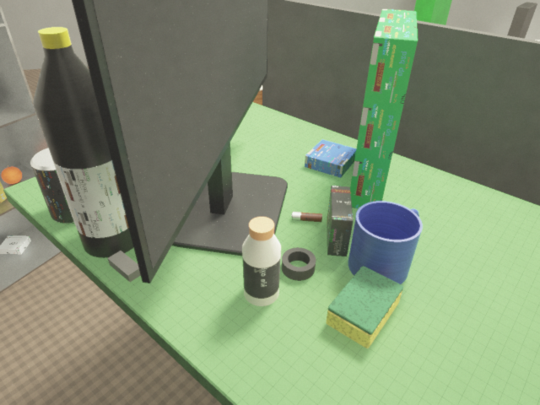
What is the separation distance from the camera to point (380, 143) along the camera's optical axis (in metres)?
0.628

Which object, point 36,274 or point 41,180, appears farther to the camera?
point 36,274

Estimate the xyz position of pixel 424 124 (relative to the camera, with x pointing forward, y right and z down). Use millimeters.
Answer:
(919, 354, -178)

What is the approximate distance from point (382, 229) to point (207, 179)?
27.3 centimetres

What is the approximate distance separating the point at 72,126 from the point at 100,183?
8.6 cm

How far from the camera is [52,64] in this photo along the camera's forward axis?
1.499 feet

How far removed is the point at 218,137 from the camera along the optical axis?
1.807ft

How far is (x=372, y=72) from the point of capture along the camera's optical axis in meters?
0.571

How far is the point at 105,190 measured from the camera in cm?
54.0

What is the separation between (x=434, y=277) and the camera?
1.901ft

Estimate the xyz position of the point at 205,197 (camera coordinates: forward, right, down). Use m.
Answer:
(0.715, -0.115, -0.010)

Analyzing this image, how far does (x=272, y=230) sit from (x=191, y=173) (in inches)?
4.60

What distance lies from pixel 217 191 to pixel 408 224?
296 mm

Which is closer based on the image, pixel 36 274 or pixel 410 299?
pixel 410 299

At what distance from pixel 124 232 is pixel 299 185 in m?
0.331

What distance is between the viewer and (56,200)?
2.072 feet

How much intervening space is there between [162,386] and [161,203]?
987 mm

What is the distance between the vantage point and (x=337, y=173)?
31.03 inches

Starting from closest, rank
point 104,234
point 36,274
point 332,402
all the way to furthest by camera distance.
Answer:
point 332,402 < point 104,234 < point 36,274

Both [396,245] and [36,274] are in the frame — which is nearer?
[396,245]

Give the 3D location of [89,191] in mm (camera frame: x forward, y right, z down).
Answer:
(531, -239, -15)

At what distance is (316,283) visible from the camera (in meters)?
0.566

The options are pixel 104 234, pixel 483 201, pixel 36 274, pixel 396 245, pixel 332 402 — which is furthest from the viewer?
pixel 36 274
